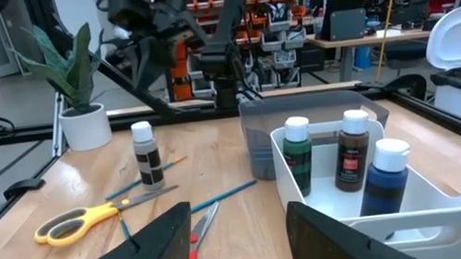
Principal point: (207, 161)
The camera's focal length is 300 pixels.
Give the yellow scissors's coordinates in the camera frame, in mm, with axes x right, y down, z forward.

[-180, 86, 383]

